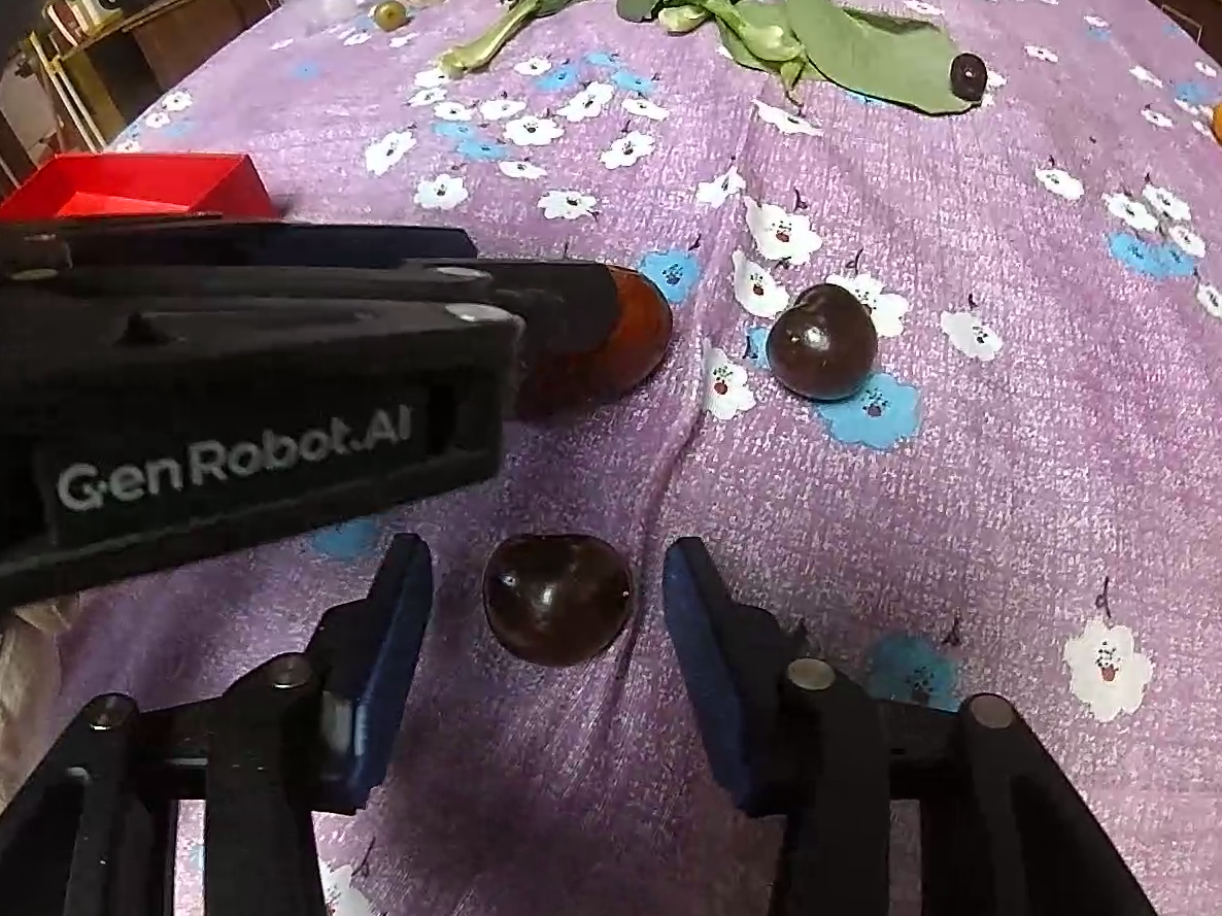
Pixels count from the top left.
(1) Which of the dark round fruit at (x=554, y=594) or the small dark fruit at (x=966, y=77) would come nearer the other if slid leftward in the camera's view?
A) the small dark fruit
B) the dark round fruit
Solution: A)
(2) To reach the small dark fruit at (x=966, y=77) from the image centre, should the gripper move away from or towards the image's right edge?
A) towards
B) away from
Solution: A)
